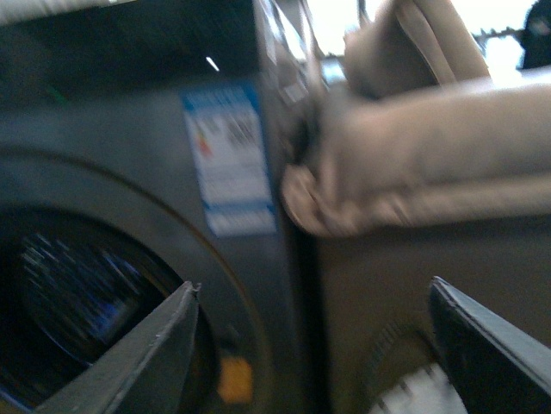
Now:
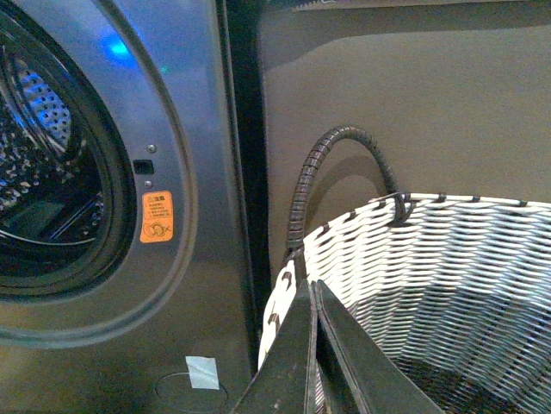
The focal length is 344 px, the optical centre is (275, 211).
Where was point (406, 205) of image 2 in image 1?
hidden
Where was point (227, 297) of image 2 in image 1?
out of view
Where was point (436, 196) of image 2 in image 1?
hidden
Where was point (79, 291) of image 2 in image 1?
out of view
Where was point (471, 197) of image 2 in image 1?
hidden
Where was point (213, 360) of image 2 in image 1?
out of view
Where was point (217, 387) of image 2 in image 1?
out of view
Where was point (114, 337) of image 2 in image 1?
out of view
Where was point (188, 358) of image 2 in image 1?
out of view
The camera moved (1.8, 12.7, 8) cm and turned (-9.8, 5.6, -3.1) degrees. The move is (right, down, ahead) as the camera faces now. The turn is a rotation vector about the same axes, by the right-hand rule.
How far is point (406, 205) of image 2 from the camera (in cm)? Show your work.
In image 1: hidden, so can't triangulate
Estimated depth ≈ 33.0 cm
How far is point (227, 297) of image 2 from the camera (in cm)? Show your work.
In image 1: out of view, so can't triangulate
Estimated depth ≈ 40.0 cm
